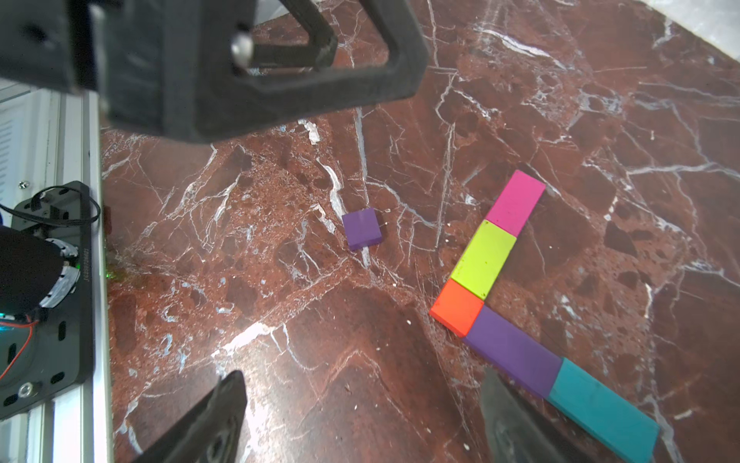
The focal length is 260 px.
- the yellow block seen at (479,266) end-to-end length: 2 inches
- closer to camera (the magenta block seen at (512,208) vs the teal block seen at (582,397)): The teal block
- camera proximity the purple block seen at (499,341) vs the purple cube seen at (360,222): The purple block
